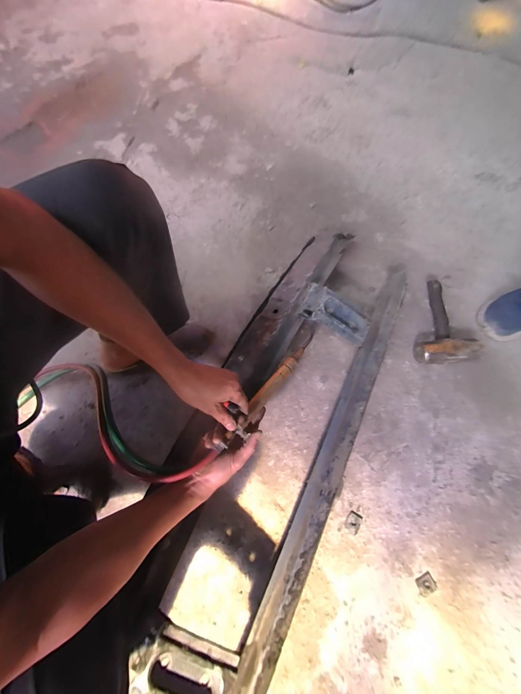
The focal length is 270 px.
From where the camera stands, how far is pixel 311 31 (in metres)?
1.260

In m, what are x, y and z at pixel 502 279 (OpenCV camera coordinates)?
(0.760, -0.212, 0.841)

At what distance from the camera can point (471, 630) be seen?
0.536m

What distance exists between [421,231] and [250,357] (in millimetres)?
765

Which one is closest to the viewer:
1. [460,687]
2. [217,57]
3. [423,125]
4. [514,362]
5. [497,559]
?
[460,687]

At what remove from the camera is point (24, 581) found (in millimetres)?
274

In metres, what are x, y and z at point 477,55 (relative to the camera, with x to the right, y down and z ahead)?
(1.036, -1.397, 1.280)

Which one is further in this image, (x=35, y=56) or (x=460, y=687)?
(x=35, y=56)

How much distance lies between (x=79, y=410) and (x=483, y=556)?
3.197ft

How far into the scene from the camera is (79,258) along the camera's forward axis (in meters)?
0.281

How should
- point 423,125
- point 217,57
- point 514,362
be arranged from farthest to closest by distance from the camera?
1. point 217,57
2. point 423,125
3. point 514,362

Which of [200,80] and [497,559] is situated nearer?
[497,559]

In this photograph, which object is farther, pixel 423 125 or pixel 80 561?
pixel 423 125

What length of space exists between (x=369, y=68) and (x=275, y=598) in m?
1.893

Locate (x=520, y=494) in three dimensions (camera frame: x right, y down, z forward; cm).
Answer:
(61.2, 34.8, 63.0)

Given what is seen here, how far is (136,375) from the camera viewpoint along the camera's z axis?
69.3 cm

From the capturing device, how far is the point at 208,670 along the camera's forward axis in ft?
1.348

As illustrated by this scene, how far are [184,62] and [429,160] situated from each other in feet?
3.654

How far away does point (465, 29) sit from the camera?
1294mm

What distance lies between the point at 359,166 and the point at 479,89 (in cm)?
80.1

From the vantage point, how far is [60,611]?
0.273 meters

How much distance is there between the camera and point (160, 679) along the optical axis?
15.37 inches

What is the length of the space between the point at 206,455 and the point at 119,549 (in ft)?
0.502
